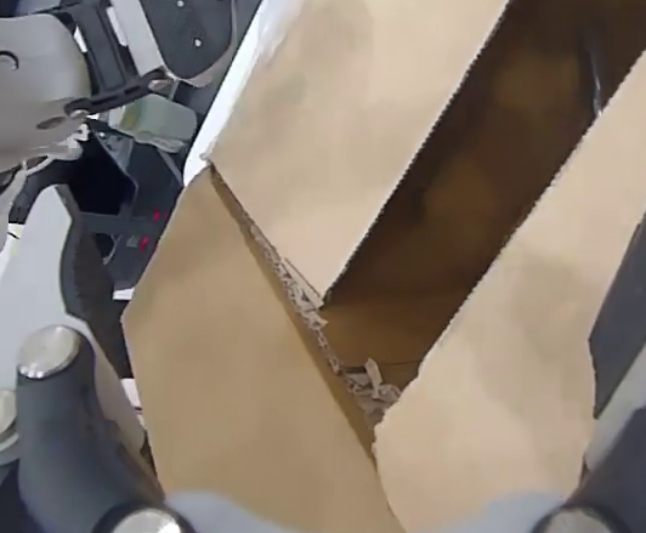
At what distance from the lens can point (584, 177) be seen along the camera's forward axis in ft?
0.52

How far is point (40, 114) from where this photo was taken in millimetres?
236

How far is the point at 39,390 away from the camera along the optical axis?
78mm

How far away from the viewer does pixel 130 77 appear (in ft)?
0.79

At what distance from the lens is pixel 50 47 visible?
0.23 meters
